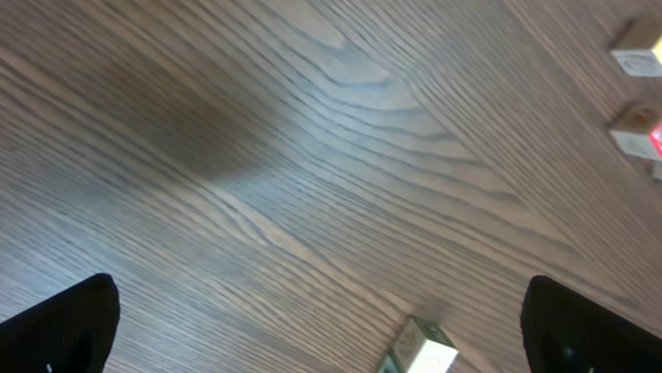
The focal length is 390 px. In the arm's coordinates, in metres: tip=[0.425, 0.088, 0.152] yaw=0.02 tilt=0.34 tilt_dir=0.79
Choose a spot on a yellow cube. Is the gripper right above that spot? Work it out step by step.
Yellow cube: pixel (651, 51)
Spot straight below the gripper: (252, 158)
Error right in the image ≈ 0.266 m
Error up in the image ≈ 0.071 m
Image right, in the arm's axes = (cos(yaw), sin(yaw)) = (cos(0.02), sin(0.02)) = (1.000, 0.020)
Image up, in the arm's axes = (-sin(yaw), cos(yaw)) = (-0.020, 1.000)
Move = error right × image right + error up × image up = 0.266 × (1.000, 0.020) + 0.071 × (-0.020, 1.000) = (0.265, 0.076) m
Goal = tip + move = (0.425, 0.088) + (0.265, 0.076) = (0.690, 0.164) m
Distance to move = √(0.265² + 0.076²) = 0.276 m
Lined up (within 0.02 m)? 0.276 ≥ 0.02, so no
